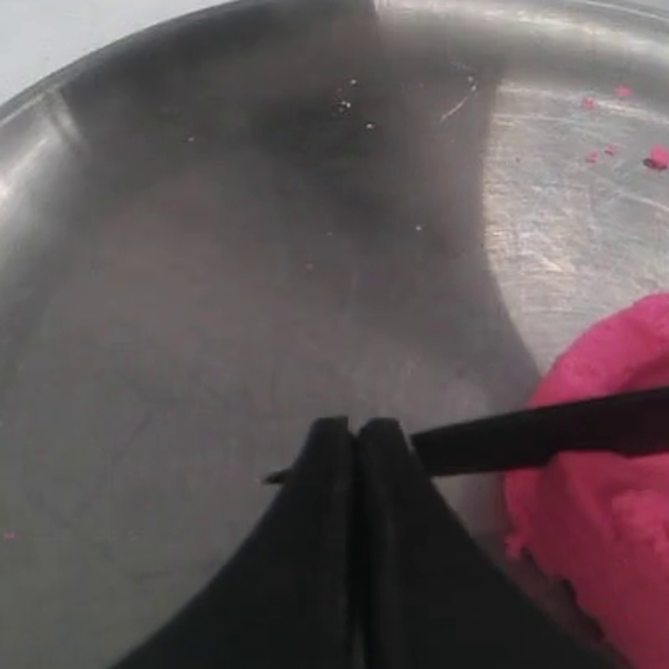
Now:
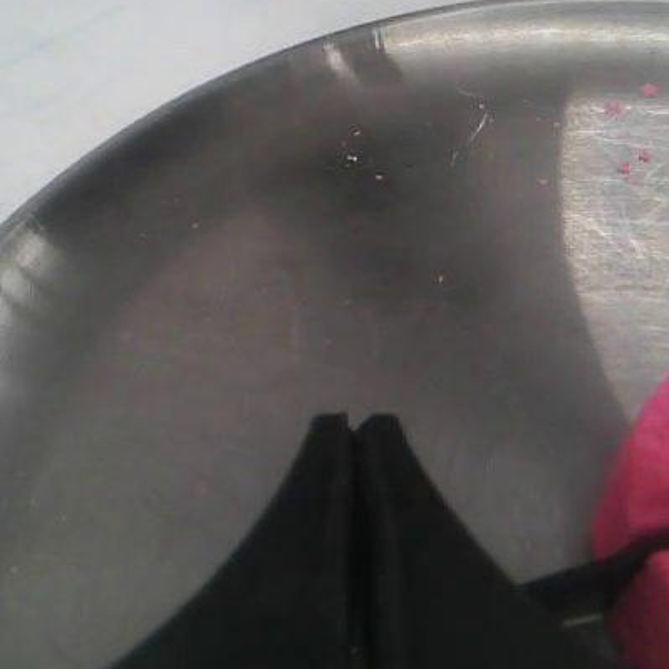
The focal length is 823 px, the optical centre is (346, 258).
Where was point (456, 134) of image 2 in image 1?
[446, 101]
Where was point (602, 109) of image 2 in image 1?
[579, 103]
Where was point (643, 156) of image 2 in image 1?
[609, 151]
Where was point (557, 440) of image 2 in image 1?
[506, 382]
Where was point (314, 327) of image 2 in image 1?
[298, 252]
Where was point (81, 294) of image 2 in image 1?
[81, 183]
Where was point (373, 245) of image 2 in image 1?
[359, 187]
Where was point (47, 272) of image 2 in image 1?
[52, 156]
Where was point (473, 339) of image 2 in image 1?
[442, 285]
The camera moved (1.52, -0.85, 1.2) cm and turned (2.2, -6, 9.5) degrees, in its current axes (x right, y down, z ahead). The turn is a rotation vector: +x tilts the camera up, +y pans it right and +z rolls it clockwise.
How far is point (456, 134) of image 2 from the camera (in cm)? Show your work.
In image 1: (446, 101)
Lens distortion: small
Corrected for the turn = (446, 101) rotated by (-2.2, 6, -9.5) degrees = (508, 109)
Disparity in x = 508 - 456 = 52 px
Pixels from centre = 508 - 346 = 162 px
Depth = (focal length · move right - pixels from centre · move ahead) / disparity = (823 · 1.52 - 162 · 1.2) / 52 = (1250.96 - 194.4) / 52 = 1056.56 / 52 = 20.3 cm
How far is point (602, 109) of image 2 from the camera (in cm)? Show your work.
In image 1: (579, 103)
Lens distortion: small
Corrected for the turn = (579, 103) rotated by (-2.2, 6, -9.5) degrees = (645, 86)
Disparity in x = 645 - 602 = 43 px
Pixels from centre = 645 - 346 = 299 px
Depth = (focal length · move right - pixels from centre · move ahead) / disparity = (823 · 1.52 - 299 · 1.2) / 43 = (1250.96 - 358.8) / 43 = 892.16 / 43 = 20.7 cm
